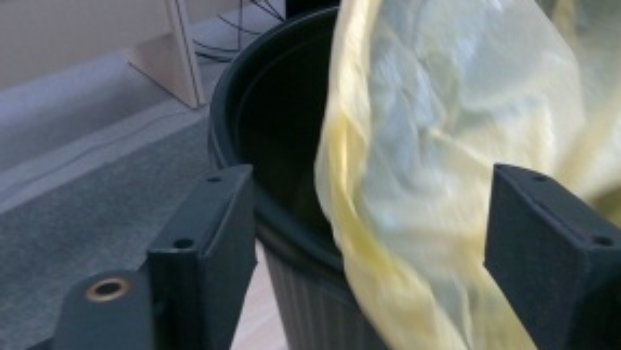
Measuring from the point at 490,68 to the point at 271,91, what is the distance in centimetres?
12.6

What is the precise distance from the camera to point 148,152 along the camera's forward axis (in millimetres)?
1669

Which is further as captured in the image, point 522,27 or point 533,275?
point 522,27

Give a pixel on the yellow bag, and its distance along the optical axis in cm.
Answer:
(548, 104), 20.0 cm

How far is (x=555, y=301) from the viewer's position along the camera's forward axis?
0.253ft

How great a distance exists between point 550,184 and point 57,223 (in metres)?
1.555

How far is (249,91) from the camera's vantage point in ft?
0.850

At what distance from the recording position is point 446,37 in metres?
0.203

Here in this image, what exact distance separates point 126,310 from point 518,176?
7.6 centimetres

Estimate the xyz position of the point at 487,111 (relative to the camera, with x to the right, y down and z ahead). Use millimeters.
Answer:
(77, -27, 197)

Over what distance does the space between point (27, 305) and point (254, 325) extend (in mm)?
1032

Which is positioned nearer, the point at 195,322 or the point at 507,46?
the point at 195,322

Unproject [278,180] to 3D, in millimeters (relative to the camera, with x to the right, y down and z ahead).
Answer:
(-20, 3, 294)

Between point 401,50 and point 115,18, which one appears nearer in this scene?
point 401,50

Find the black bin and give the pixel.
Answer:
(312, 234)

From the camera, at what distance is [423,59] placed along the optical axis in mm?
198

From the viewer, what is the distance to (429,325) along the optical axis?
0.408ft

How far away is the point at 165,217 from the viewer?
1.425 metres

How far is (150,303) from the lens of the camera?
6.6 cm
